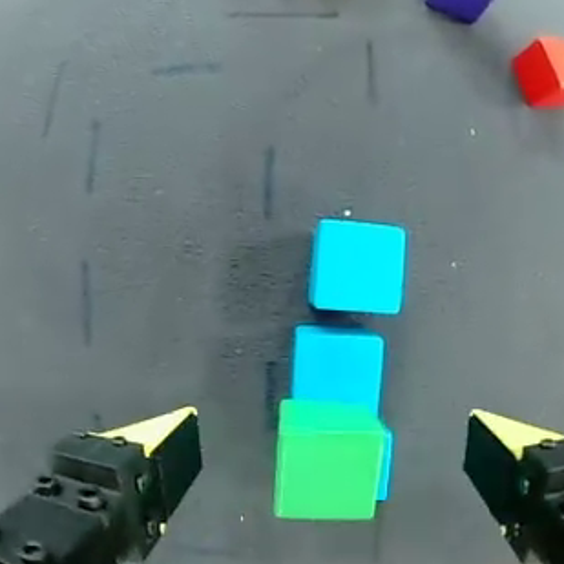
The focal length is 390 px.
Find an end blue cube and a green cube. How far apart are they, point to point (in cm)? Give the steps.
End blue cube: pixel (338, 367), depth ≈ 12.8 cm
Green cube: pixel (331, 457), depth ≈ 9.9 cm
Difference across the image ≈ 2.0 cm
Depth difference = 12.8 − 9.9 = 2.9 cm
Straight-line distance = √(difference across the image² + depth difference²) = √(2.0² + 2.9²) = 3.5 cm
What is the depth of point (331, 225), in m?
0.129
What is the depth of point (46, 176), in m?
0.143
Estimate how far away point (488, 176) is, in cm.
17.0
